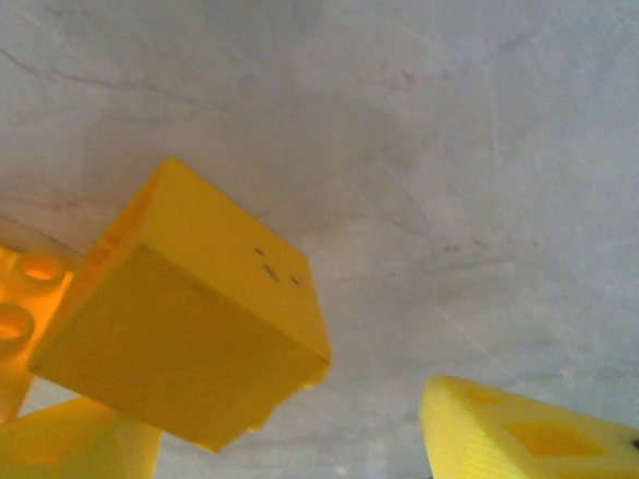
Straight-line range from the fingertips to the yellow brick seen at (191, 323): 3.9 centimeters.
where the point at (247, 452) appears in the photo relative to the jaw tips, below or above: Below.
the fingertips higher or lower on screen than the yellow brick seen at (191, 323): Lower.
